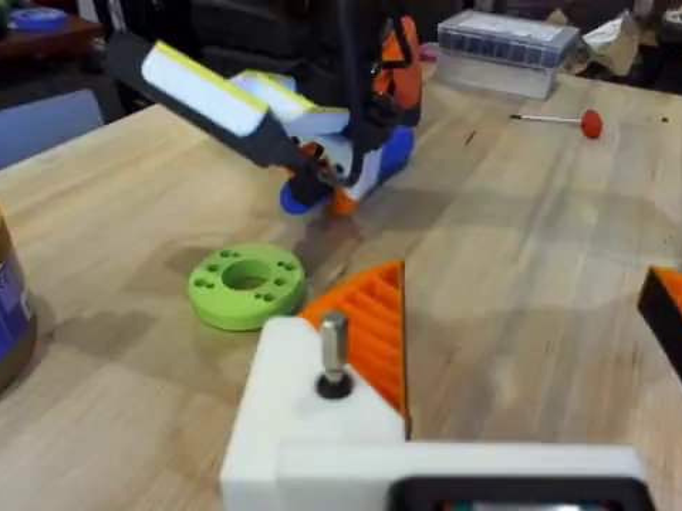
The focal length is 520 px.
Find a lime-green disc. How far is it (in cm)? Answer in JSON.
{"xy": [245, 284], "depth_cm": 42.3}
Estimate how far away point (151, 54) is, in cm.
30.4
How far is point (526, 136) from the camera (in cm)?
69.0
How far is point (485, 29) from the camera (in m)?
0.78
